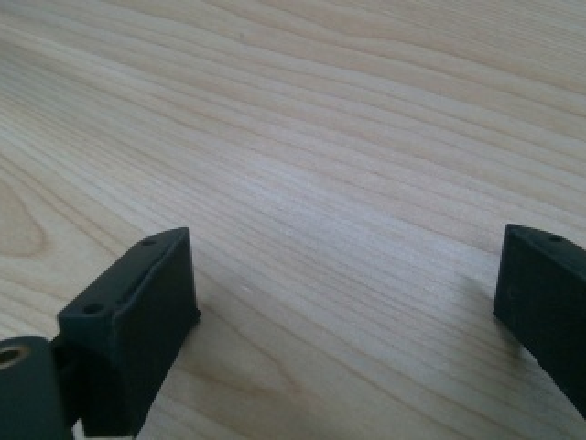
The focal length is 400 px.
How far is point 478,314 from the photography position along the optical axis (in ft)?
0.338

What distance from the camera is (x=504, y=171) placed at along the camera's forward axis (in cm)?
12.5

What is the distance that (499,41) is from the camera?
0.156 metres

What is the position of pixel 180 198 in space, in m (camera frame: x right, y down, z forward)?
(-0.034, -0.007, 0.124)

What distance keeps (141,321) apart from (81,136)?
0.100 meters

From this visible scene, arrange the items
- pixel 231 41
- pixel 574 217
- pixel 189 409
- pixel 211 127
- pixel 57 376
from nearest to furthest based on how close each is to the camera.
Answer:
pixel 57 376, pixel 189 409, pixel 574 217, pixel 211 127, pixel 231 41

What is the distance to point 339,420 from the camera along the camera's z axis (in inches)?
3.63

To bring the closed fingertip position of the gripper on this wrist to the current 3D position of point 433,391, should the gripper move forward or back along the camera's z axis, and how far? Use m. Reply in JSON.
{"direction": "back", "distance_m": 0.017}

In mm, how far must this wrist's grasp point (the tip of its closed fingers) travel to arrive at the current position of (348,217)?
10

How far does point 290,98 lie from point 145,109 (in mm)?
51

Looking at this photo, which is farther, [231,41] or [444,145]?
[231,41]

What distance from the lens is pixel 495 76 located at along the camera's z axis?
147 mm

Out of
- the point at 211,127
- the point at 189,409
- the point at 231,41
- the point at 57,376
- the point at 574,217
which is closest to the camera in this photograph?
the point at 57,376

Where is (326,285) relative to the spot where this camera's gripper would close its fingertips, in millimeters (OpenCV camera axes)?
(-5, 11, -3)

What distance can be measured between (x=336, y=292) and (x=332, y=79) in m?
0.083

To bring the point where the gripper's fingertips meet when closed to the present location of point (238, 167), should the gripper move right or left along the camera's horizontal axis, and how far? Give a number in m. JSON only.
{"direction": "left", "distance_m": 0.032}

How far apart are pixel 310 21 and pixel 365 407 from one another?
0.147 m

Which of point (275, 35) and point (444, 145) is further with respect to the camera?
point (275, 35)

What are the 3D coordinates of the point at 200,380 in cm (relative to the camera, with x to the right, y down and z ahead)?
(-2.2, 3.9, 9.8)

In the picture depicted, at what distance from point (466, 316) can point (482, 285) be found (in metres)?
0.011

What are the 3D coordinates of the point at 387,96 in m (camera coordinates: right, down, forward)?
(0.034, -0.045, 0.143)

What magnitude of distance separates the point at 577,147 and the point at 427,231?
6.5 centimetres

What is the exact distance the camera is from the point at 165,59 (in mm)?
156

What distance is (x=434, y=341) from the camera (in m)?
0.100

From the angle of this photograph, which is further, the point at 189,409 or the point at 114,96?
the point at 114,96

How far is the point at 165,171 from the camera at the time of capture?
130 millimetres

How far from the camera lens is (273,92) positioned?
146 millimetres
